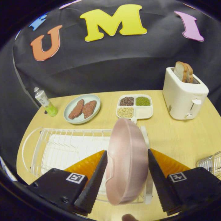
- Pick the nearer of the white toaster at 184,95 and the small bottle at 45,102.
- the white toaster
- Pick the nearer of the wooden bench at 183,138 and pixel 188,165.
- pixel 188,165
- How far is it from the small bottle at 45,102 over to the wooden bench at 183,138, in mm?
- around 682 mm
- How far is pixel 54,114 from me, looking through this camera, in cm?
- around 54.5 cm
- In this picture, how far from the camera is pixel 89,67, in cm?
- around 56.2 cm
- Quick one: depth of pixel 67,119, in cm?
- around 46.9 cm
